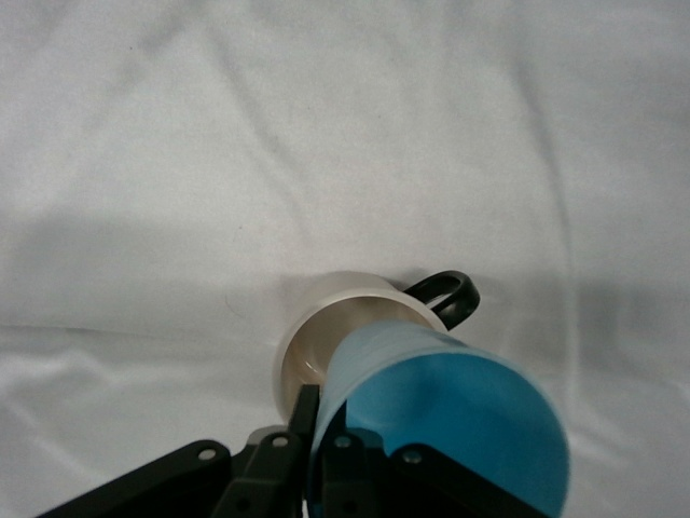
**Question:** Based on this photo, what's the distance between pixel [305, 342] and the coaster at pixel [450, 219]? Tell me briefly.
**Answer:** I don't see the coaster anywhere in the frame.

